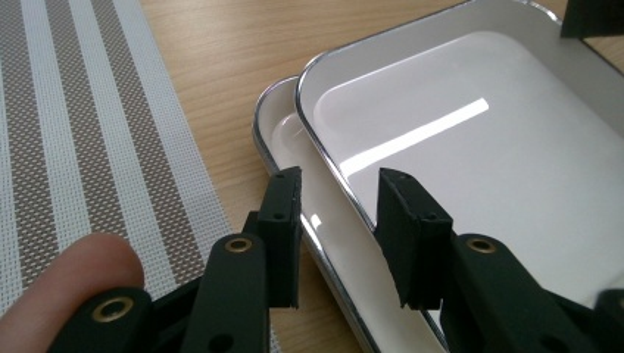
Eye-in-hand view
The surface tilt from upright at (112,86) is 90 deg.
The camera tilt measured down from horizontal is 57 deg.
